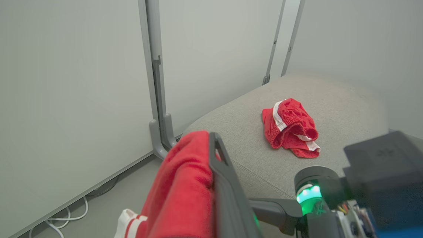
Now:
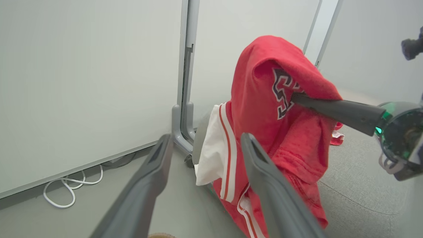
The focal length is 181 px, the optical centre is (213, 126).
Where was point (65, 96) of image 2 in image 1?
[28, 143]
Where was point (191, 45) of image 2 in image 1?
[157, 57]
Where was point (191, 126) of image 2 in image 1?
[172, 136]
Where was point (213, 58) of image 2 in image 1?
[184, 65]
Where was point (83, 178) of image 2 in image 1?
[68, 214]
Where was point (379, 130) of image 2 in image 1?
moved
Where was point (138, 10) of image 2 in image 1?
[90, 33]
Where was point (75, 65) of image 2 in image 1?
[30, 108]
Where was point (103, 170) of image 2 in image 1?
[87, 201]
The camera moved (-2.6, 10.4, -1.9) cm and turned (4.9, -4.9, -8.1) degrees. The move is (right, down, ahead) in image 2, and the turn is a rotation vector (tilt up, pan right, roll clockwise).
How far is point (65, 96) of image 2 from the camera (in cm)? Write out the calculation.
Same point in image 1: (28, 143)
Lens distortion: too large to triangulate
Depth ≈ 51.3 cm
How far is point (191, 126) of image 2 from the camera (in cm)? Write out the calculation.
Same point in image 1: (172, 136)
Lens distortion: small
With the camera's turn undone = (172, 136) rotated by (-4.9, 4.9, 8.1) degrees = (186, 147)
Shift in y = 147 - 126 = 21 px
Pixels from centre = 147 - 126 = 21 px
Depth = (focal length × move down - pixels from centre × move ahead) / shift = (181 × 10.4 - 21 × (-1.9)) / 21 = (1882.4 - (-39.9)) / 21 = 1922.3 / 21 = 91.5 cm
